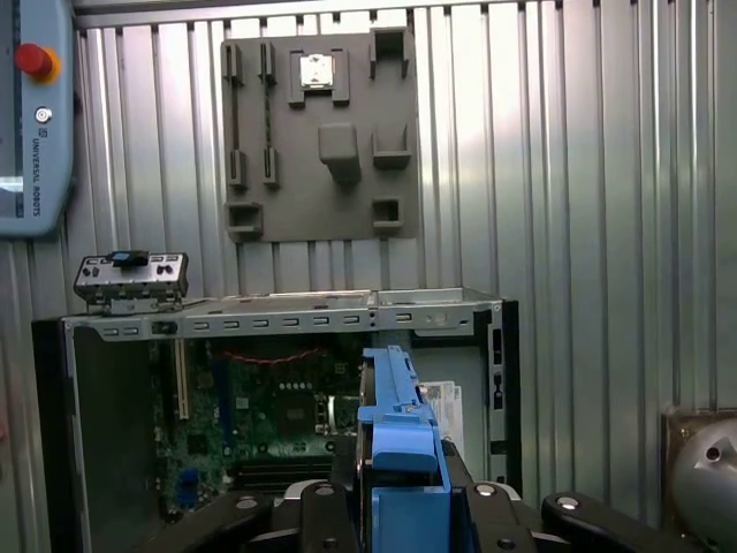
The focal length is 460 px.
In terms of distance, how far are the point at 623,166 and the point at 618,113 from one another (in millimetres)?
57

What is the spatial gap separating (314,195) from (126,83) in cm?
24.3

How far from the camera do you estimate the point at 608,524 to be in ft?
0.32

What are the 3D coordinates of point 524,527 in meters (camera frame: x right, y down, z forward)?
(0.033, 0.051, 0.094)

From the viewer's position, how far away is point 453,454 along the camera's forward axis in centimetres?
13.6

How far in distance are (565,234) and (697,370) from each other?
21.3 centimetres

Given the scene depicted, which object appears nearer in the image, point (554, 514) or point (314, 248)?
point (554, 514)

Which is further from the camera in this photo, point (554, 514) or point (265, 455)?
point (265, 455)

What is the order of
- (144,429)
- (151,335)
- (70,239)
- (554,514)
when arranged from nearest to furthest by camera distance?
(554,514) < (151,335) < (144,429) < (70,239)

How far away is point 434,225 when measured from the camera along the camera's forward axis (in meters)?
0.50

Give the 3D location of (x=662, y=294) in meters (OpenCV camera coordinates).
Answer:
(0.325, 0.013, 0.498)

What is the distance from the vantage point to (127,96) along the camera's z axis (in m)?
0.50

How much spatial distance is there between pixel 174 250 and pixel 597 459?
0.53 meters

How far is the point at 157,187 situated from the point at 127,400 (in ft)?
0.75

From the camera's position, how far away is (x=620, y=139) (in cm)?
49.0

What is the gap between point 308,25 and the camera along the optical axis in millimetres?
488

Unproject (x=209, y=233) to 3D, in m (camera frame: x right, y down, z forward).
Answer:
(-0.176, -0.055, 0.503)

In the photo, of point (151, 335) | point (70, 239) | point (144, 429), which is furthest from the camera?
point (70, 239)

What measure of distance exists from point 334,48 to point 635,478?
1.885 feet

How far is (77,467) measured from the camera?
344mm

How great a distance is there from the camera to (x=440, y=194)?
1.625 feet

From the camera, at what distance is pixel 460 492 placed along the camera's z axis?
0.12 meters

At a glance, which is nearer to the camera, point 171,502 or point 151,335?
point 151,335
